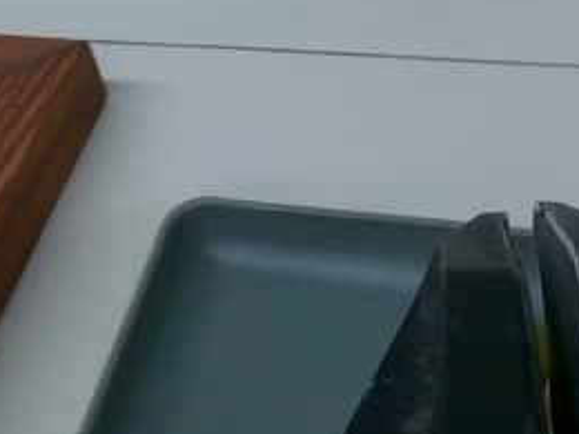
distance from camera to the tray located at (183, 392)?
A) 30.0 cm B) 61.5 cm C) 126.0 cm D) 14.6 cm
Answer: D) 14.6 cm
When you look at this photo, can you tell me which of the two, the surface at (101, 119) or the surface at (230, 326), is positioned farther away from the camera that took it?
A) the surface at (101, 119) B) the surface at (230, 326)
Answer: A) the surface at (101, 119)
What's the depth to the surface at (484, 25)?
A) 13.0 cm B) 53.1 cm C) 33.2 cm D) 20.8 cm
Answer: D) 20.8 cm
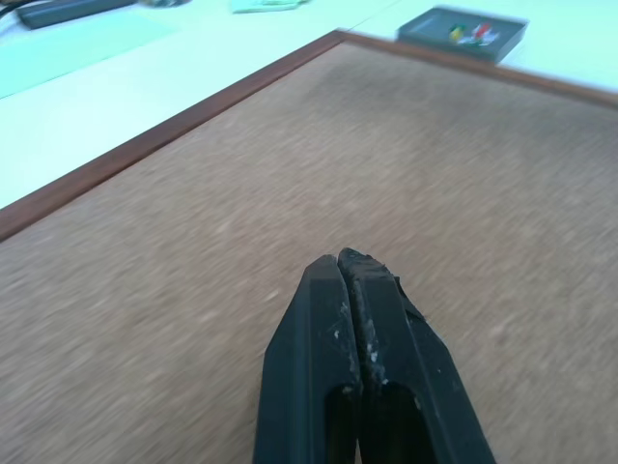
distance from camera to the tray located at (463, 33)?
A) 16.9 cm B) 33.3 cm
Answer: B) 33.3 cm
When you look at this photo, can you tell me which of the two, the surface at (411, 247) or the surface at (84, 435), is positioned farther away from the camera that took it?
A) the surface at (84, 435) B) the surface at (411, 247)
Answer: B) the surface at (411, 247)
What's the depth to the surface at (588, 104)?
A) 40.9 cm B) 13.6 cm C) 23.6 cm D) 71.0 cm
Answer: C) 23.6 cm
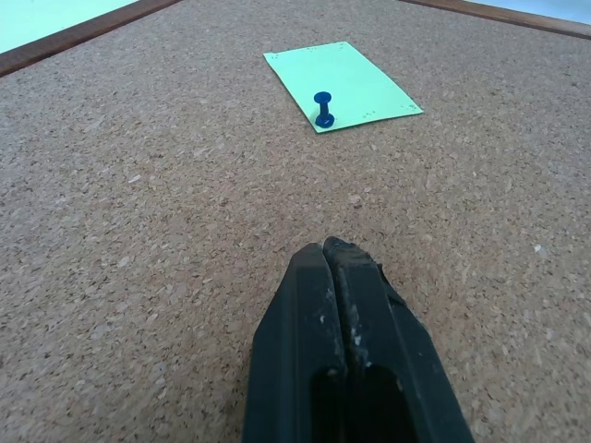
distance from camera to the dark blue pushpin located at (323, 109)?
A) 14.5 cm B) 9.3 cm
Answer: A) 14.5 cm
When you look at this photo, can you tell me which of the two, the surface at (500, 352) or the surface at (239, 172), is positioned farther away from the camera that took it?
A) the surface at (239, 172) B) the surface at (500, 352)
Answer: A) the surface at (239, 172)
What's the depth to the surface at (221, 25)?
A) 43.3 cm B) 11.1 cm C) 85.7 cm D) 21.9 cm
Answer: D) 21.9 cm
